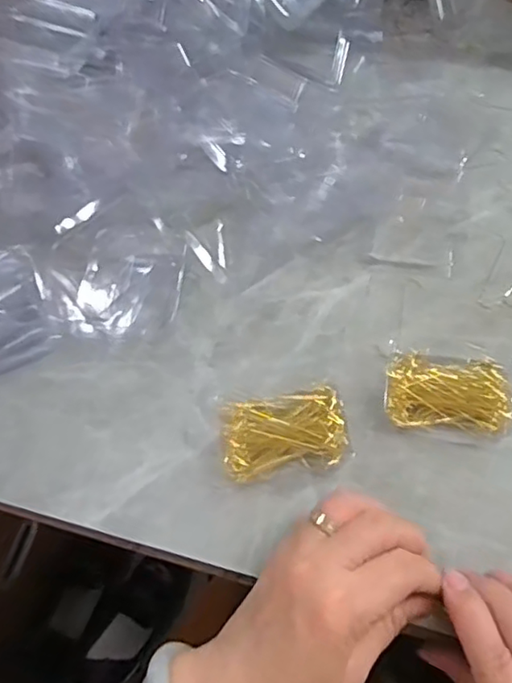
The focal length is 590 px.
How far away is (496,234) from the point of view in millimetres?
411

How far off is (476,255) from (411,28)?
26.6 centimetres

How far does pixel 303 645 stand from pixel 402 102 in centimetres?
40.8

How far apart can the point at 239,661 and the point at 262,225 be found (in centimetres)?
28.7

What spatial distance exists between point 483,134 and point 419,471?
283mm

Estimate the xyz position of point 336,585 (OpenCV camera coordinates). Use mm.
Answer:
(36, 108, 267)

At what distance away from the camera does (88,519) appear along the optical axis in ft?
1.193

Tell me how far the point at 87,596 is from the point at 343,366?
912 millimetres

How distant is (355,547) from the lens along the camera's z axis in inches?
11.10

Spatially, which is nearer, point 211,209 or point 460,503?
point 460,503

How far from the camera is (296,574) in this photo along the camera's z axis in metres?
0.279

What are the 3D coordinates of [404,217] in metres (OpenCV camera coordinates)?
(0.112, -0.093, 0.431)

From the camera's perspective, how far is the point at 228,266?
0.431 meters

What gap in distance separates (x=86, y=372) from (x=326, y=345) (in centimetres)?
16.2

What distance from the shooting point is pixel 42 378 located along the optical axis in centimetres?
41.2

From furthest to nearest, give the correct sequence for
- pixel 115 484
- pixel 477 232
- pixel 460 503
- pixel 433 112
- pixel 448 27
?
1. pixel 448 27
2. pixel 433 112
3. pixel 477 232
4. pixel 115 484
5. pixel 460 503

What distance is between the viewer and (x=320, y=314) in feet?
1.319

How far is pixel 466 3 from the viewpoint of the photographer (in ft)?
1.719

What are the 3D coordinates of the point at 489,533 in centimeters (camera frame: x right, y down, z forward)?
(12.8, 10.5, 31.8)

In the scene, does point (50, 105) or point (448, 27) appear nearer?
point (50, 105)

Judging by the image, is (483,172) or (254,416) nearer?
(254,416)

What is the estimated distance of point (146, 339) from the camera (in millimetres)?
418

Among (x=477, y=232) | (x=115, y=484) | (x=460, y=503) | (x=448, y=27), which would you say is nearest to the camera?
(x=460, y=503)
